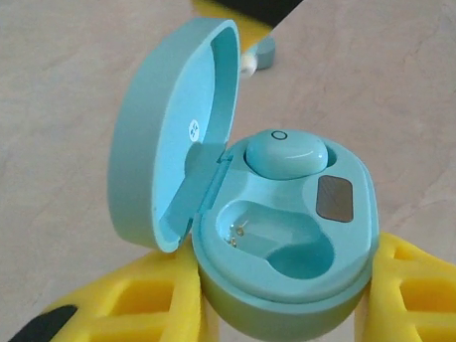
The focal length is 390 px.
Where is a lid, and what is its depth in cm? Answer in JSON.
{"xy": [166, 88], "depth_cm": 6.3}
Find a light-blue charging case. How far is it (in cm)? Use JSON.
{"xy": [285, 248], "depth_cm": 8.4}
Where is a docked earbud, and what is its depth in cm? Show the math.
Pixel: (276, 153)
Opposite edges: (245, 155), (327, 155)
Size in pixels = 327 − 245 = 82 px
True size ≈ 2.1 cm
Depth = focal length × true size ÷ size in pixels = 390 × 2.1 ÷ 82 = 10.0 cm
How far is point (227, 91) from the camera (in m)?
0.110
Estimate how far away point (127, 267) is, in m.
0.073
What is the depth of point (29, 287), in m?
0.253
